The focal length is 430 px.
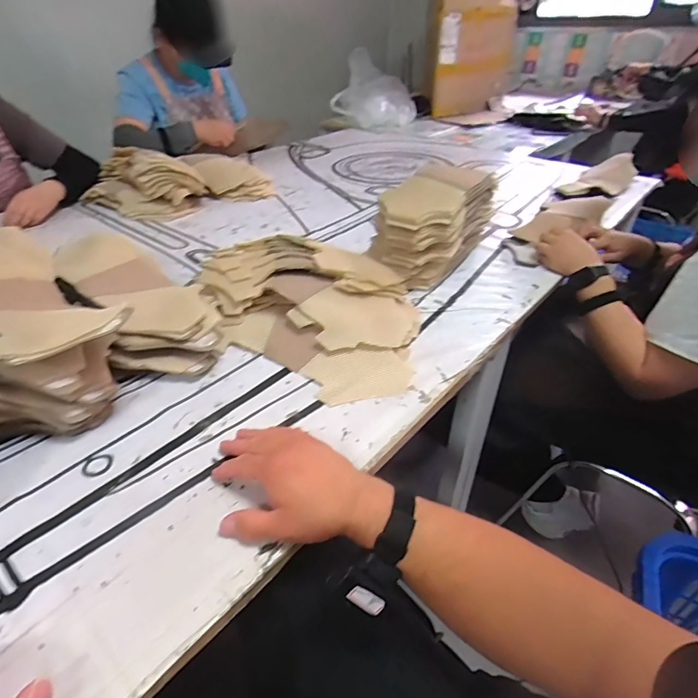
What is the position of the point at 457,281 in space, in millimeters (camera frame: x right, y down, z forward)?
(205, -128, 817)

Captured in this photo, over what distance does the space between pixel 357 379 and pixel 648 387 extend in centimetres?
51.6

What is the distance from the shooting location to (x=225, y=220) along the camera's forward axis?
106.3cm

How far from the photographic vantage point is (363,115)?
2050 mm

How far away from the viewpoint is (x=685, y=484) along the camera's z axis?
845 millimetres

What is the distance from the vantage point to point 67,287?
0.661m

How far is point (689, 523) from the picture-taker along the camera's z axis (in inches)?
32.41

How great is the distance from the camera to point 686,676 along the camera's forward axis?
288mm

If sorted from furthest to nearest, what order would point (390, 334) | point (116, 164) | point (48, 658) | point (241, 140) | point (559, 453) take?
point (241, 140)
point (116, 164)
point (559, 453)
point (390, 334)
point (48, 658)

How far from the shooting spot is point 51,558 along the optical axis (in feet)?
1.277

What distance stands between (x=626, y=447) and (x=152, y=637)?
2.988 ft

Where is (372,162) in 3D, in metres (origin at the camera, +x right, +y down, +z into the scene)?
(0.082, -0.661, 1.530)

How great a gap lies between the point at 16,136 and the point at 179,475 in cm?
121.0

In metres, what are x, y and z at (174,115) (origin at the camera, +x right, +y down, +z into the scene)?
(-0.632, -0.843, 1.562)

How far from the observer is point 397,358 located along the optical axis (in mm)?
614

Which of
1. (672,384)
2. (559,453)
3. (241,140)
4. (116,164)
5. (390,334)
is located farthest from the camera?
(241,140)

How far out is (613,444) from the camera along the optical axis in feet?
2.965

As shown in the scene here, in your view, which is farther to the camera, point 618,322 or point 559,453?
point 559,453

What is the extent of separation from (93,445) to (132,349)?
13.3 cm

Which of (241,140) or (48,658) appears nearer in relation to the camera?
(48,658)

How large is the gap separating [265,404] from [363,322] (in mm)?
181

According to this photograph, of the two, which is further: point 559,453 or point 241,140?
point 241,140

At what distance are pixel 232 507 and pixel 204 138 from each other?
139.8 centimetres
